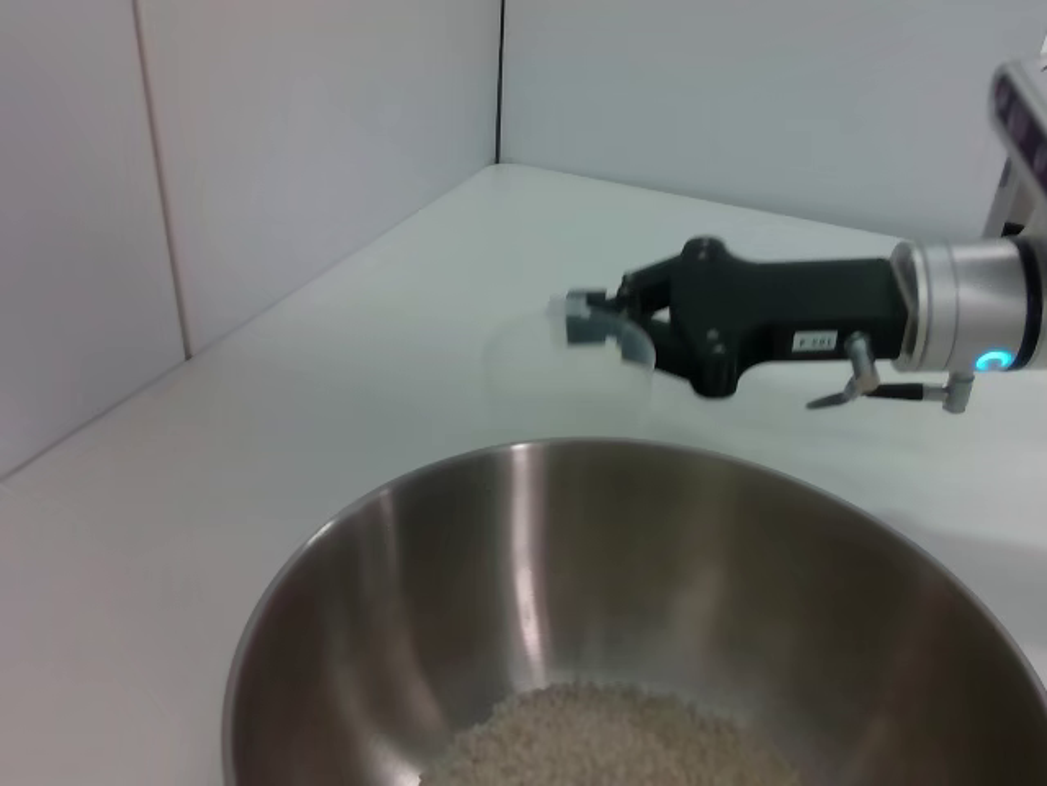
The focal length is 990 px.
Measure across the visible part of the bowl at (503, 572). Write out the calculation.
True span: about 21.6 cm
Edges: (254, 613), (987, 613)
Span in pixels = 987 - 254 = 733 px
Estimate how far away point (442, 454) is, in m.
0.506
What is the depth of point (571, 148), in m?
0.843
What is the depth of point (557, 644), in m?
0.376
